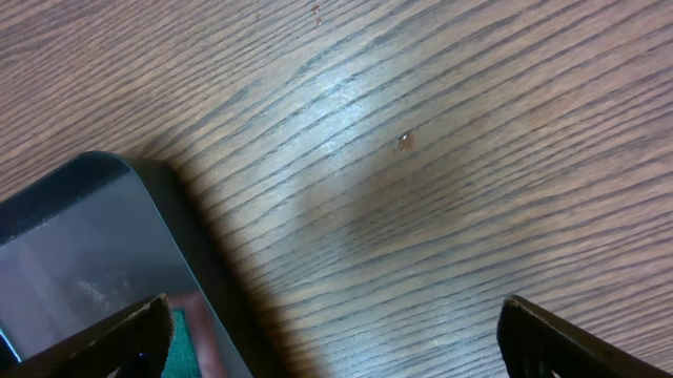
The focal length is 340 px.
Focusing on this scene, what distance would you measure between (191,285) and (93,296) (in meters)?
0.072

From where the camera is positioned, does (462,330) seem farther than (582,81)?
Yes

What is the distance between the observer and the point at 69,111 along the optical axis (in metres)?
0.210

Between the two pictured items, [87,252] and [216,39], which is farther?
[87,252]

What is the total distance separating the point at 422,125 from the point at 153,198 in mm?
145

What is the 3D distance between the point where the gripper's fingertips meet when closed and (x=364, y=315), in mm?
125

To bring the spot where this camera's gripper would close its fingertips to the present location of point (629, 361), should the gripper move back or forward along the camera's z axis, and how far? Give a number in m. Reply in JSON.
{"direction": "back", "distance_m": 0.035}

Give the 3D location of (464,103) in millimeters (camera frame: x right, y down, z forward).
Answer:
(71, -46, 184)

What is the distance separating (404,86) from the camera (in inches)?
7.34

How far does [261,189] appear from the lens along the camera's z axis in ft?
0.670

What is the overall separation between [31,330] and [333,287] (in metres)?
0.215

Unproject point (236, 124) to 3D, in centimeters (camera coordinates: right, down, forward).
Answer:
(-5.7, -3.7, 20.0)

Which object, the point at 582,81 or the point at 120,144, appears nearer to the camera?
the point at 582,81

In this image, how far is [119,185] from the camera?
211 millimetres

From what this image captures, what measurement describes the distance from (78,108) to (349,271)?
0.195m

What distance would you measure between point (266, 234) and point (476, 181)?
0.415ft

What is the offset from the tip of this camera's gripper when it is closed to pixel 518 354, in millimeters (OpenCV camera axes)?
(47, 7, -10)

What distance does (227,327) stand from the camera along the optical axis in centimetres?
18.3

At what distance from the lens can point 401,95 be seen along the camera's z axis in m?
0.187

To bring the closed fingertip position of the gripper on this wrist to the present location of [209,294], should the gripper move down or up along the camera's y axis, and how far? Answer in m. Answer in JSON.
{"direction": "down", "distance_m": 0.022}

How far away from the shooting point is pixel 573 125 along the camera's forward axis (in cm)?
18.0

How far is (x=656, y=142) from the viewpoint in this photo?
177 millimetres

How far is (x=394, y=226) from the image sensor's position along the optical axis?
0.653 feet

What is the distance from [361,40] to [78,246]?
0.220m

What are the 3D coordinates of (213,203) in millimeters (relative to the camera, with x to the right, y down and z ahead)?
(-73, 10, 209)
